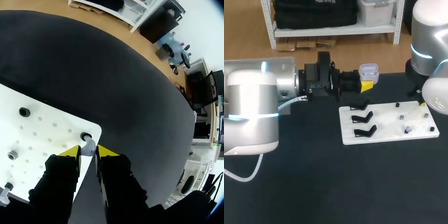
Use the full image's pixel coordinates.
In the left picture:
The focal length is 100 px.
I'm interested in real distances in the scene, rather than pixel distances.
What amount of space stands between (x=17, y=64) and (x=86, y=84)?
0.371ft

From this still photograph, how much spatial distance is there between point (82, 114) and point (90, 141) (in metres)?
0.041

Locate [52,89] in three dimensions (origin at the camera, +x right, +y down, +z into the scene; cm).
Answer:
(-7.6, -3.0, 11.7)

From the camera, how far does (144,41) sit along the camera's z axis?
139.8 centimetres

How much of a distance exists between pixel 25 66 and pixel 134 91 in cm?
17.8

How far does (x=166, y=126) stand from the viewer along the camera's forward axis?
0.699 ft

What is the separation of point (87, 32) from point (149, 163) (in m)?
0.277

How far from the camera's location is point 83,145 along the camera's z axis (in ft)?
0.407

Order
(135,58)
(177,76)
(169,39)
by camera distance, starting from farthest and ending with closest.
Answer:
(177,76) > (169,39) > (135,58)

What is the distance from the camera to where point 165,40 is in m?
1.396

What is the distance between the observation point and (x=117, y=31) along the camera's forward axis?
3.838 ft

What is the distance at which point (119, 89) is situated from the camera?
6.39 inches

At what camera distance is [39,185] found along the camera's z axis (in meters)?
0.050

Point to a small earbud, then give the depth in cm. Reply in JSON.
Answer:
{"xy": [88, 149], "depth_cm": 10.4}

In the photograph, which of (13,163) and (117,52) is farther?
(117,52)

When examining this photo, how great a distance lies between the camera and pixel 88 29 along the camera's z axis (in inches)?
5.90

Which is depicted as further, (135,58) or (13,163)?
(135,58)

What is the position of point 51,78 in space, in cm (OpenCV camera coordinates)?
(-7.8, -4.5, 11.7)
